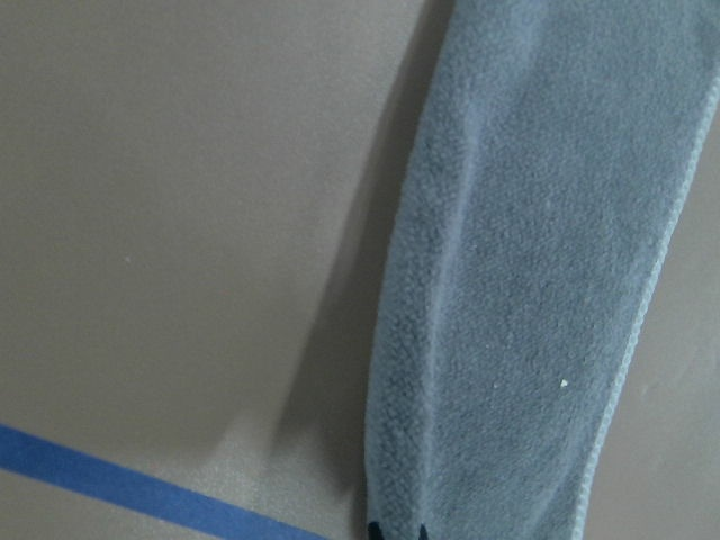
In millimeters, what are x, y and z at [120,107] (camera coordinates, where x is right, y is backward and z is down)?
(-57, -125, -40)

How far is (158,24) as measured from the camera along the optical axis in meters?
0.126

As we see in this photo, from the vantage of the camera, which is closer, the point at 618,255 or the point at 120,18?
the point at 120,18

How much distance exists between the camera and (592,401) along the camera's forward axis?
7.88 inches

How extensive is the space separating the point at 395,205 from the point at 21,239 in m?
0.098

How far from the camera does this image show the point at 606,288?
0.633 feet

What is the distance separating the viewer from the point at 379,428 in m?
0.156

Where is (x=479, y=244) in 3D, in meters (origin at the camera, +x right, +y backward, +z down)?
(0.038, -0.165, -0.009)

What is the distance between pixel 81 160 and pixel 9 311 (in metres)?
0.039

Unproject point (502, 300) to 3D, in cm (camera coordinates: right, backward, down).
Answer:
(4.7, -17.3, 0.9)

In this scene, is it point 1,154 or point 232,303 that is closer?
point 1,154

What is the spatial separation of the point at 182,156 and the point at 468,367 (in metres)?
0.108

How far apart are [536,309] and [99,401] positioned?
137 millimetres

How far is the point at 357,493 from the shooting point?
17.0 cm

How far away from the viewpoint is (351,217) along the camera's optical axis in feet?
0.505

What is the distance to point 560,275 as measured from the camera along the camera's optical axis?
0.182 meters

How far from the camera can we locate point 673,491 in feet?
0.796

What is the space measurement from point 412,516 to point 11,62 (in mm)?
155

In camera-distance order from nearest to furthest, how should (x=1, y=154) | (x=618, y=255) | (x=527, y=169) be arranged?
(x=1, y=154) → (x=527, y=169) → (x=618, y=255)

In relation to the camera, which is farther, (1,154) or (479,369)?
(479,369)

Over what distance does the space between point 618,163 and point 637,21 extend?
48mm

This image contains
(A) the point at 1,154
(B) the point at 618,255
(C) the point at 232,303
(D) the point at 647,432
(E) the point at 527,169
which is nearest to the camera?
(A) the point at 1,154

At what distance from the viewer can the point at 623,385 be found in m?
0.215
